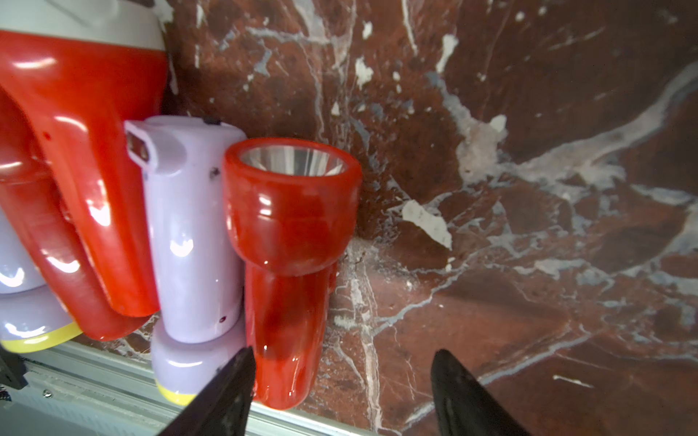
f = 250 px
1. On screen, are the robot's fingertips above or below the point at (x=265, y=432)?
Above
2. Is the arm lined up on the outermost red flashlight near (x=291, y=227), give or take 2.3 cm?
No
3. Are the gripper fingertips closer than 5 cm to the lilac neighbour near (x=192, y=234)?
No
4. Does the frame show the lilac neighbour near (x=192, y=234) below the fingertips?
No
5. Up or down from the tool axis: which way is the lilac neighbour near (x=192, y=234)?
Up
